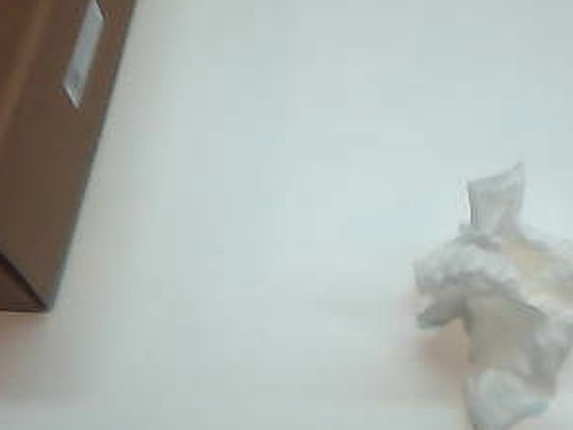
[request] How far is pixel (170,409) away from the box at (56,143)?
[reply] It comes to 0.096 m.
[request] How far is pixel (456,265) away from pixel (379,305)?
[reply] It comes to 0.029 m.
[request] How far is pixel (58,249) away from pixel (408,41)?
[reply] It comes to 0.153 m.
[request] How far is pixel (22,423) away from pixel (315,230)?
[reply] It comes to 0.113 m.
[request] distance camera the box at (56,143)
[reply] About 0.296 m.
[request] Tell me which of pixel (170,409) and pixel (408,41) is more distant from the lens.
[reply] Pixel (408,41), it's more distant.
